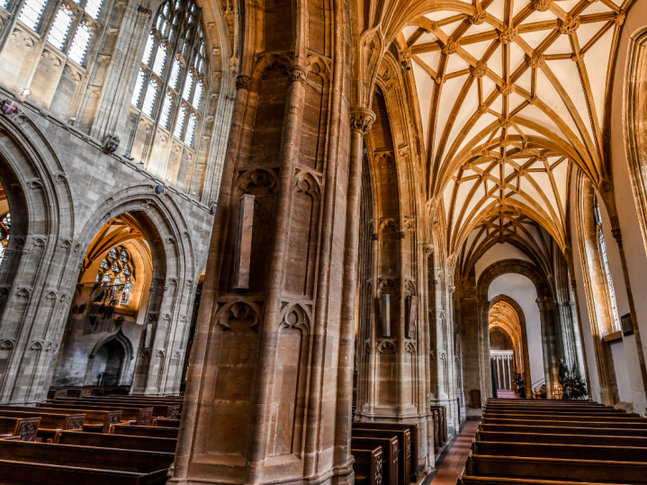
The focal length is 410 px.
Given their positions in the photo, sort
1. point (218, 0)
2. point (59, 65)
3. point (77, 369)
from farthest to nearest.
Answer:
point (77, 369)
point (218, 0)
point (59, 65)

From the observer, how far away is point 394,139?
10.0 m

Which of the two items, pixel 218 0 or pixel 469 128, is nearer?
pixel 469 128

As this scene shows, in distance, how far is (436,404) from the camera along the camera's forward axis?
38.3 ft

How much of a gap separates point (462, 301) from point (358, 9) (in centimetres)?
1973

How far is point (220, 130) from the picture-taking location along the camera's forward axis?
50.0 feet

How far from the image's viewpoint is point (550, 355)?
20.2 m

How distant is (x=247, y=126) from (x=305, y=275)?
5.98 feet

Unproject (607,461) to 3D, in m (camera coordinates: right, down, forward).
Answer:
(2.33, 1.79, 3.07)

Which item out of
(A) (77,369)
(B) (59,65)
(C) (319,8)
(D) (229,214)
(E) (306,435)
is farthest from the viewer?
(A) (77,369)

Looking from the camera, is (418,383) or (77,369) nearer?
(418,383)

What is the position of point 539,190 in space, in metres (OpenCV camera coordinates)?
(8.90, -2.13, 15.82)

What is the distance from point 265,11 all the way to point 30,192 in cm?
755

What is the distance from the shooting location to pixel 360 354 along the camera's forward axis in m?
8.90

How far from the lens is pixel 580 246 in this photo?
13904 millimetres

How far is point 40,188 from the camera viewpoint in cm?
1014

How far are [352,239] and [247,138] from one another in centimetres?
157

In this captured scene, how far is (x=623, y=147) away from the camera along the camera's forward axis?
8.54 m

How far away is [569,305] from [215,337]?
64.8 feet

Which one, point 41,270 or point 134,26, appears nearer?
point 41,270

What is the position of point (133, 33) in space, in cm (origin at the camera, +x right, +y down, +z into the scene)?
(-498, -563, 1201)

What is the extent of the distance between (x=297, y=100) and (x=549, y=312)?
21.7m

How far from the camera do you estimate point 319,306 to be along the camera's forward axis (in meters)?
3.89
